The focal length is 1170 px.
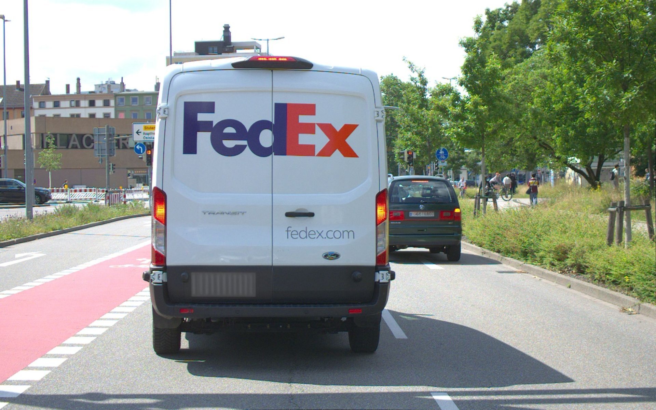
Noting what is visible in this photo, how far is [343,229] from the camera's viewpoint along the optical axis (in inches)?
364

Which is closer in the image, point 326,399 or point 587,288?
point 326,399

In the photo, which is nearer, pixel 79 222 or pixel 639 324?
pixel 639 324

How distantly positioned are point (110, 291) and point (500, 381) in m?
8.57

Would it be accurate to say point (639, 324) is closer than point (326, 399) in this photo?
No

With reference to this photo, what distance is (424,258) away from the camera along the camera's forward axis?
24458mm

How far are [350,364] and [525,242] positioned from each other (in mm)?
12465

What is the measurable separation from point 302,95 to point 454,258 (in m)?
15.5

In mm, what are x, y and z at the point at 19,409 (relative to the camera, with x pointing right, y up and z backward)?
(-2053, -1392, -7861)

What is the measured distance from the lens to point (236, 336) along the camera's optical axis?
10.2 meters

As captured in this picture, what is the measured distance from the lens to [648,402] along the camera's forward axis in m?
8.24

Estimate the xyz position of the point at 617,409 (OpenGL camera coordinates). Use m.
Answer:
(1.99, -1.42, -8.00)

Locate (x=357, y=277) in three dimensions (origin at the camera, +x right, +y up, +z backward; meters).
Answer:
(0.25, -0.60, -9.24)

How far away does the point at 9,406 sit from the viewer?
8.06 m

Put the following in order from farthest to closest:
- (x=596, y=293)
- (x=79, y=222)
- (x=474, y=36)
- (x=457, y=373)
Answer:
(x=79, y=222), (x=474, y=36), (x=596, y=293), (x=457, y=373)

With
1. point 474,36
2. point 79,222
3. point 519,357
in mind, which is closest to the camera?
point 519,357

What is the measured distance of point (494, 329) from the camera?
12.5m

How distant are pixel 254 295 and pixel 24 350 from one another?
8.89 ft

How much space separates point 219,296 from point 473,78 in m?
23.1

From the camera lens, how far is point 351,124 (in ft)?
30.7

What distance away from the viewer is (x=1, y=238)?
2758cm

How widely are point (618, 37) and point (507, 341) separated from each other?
7920 millimetres

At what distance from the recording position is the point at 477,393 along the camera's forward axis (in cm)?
858
